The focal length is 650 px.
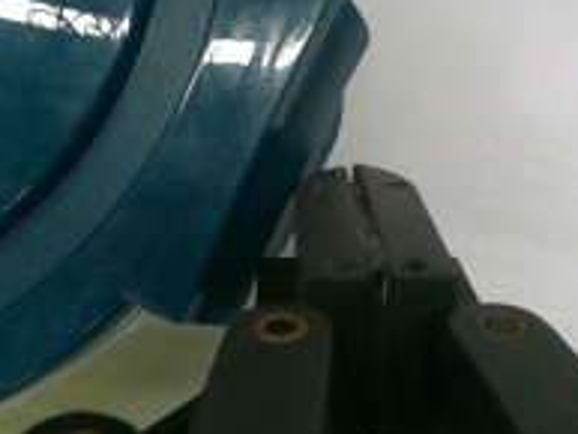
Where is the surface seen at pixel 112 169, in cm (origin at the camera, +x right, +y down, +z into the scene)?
(-2.4, -0.7, 8.8)

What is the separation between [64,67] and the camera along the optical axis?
88mm

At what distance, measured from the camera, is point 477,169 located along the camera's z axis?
146mm

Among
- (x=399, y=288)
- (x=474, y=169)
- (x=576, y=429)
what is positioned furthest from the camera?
(x=474, y=169)

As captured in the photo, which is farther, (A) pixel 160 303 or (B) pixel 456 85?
(B) pixel 456 85

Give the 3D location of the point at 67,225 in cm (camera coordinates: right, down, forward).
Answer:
(-3.0, 0.1, 8.9)

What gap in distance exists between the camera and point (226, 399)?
0.203ft

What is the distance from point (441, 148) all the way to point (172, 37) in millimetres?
90

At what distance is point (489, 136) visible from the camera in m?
0.15

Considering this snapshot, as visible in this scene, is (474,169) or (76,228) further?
(474,169)

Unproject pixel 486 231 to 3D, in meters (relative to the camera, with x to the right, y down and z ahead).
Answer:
(0.044, 0.003, 0.145)

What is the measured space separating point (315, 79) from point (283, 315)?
2.7 centimetres

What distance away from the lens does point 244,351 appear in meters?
0.07

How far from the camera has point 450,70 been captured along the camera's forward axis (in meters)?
0.15

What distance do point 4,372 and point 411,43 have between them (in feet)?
0.36

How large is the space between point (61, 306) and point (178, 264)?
0.062 feet

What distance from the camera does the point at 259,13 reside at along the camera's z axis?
0.230ft

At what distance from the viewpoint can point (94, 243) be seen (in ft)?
0.29

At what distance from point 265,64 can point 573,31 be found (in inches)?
4.13

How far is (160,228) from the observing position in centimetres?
8.8

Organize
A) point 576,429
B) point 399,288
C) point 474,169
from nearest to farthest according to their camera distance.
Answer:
1. point 576,429
2. point 399,288
3. point 474,169

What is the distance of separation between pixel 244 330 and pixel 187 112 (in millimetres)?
25
